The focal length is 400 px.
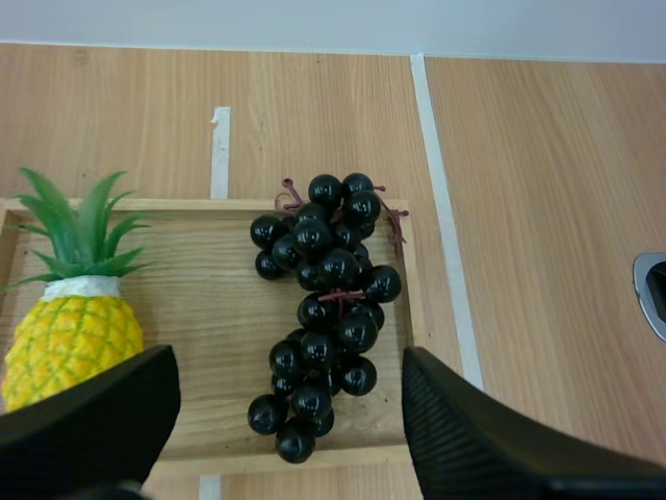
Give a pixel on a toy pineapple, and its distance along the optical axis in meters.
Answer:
[68, 334], 0.185 meters

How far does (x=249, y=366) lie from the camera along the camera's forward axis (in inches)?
9.56

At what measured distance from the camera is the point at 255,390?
239 mm

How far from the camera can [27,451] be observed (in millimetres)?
62

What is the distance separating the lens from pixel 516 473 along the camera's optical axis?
5.6cm

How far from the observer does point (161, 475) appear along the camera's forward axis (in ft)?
0.69

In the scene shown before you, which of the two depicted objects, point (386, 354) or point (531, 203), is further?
point (531, 203)

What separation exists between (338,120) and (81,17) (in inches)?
8.01

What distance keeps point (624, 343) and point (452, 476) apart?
0.27m

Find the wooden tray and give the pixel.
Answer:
(199, 272)

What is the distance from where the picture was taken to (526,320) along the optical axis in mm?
278

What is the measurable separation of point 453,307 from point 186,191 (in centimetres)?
20.3

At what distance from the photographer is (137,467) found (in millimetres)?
95

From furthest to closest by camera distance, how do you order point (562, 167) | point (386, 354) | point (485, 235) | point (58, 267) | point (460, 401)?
point (562, 167)
point (485, 235)
point (386, 354)
point (58, 267)
point (460, 401)

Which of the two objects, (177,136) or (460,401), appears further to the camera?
(177,136)

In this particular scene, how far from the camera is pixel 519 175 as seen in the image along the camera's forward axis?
0.32 m

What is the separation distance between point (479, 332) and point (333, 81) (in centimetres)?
22.6

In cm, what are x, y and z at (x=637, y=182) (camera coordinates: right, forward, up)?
(24.6, 32.7, 5.8)

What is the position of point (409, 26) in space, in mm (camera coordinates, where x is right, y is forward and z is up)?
(57, 320, 182)
